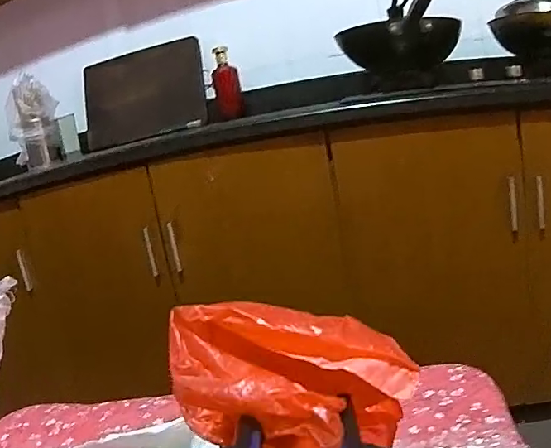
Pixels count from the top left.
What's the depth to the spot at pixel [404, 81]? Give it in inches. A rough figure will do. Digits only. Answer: 46
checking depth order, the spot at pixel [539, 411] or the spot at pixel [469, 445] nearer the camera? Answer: spot at pixel [469, 445]
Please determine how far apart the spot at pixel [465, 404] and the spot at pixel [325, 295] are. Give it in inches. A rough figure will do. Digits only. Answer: 25
